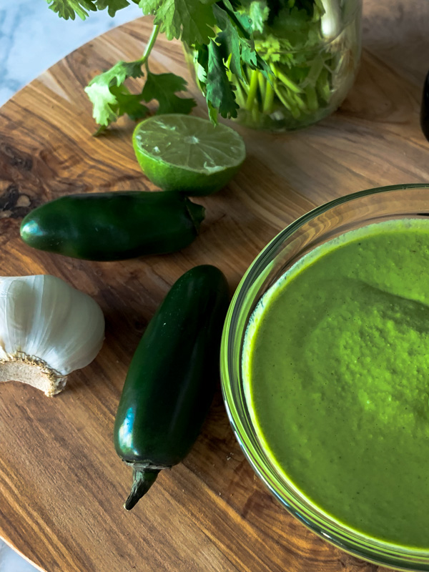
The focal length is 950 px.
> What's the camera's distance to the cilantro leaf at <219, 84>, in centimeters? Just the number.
40.5
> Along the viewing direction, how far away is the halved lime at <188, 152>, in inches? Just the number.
17.1
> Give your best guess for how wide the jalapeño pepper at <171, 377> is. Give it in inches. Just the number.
1.4
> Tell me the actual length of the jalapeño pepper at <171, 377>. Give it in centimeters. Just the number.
10.3
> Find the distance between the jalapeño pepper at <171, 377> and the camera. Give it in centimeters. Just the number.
38.3
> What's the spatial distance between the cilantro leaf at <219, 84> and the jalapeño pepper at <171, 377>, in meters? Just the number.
0.125
